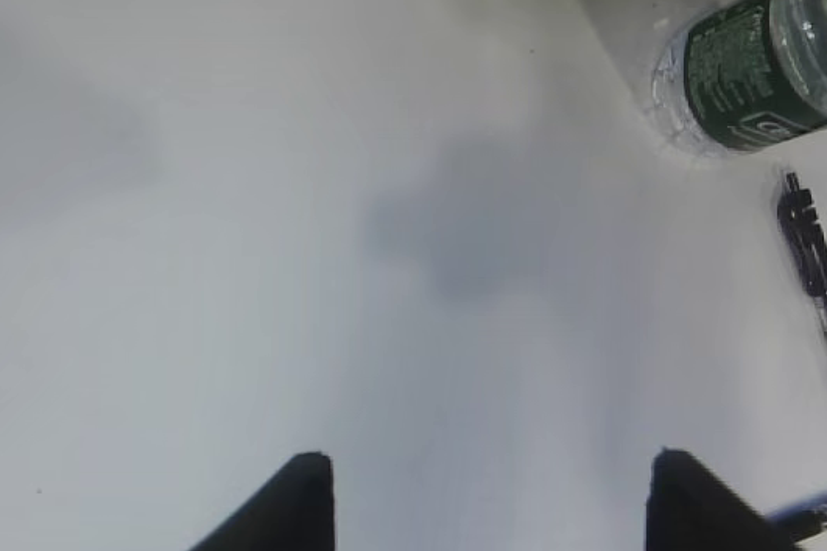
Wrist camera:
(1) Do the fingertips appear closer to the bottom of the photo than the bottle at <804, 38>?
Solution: Yes.
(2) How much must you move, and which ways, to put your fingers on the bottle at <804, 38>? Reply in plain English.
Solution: It's 103 mm right, 64 mm up and 167 mm forward.
